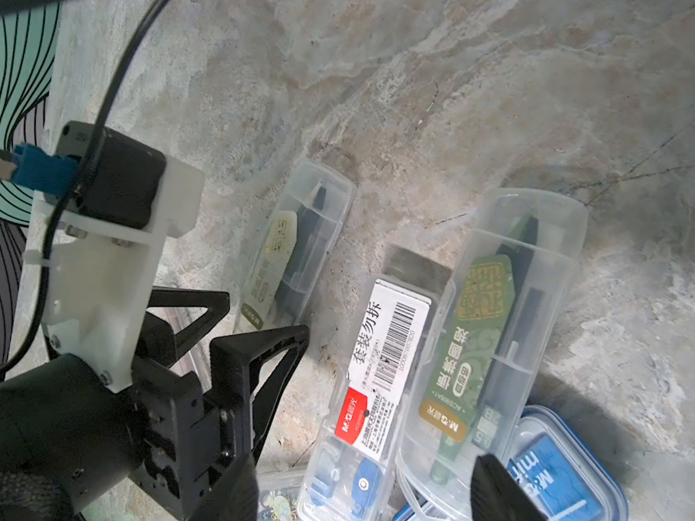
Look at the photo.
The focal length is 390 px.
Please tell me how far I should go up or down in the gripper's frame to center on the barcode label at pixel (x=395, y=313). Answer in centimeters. 2.2 cm down.
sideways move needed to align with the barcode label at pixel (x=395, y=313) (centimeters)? 1.9 cm right.
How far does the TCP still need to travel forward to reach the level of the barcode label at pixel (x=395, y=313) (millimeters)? 98 mm.
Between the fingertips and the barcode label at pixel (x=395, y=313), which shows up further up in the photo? The barcode label at pixel (x=395, y=313).
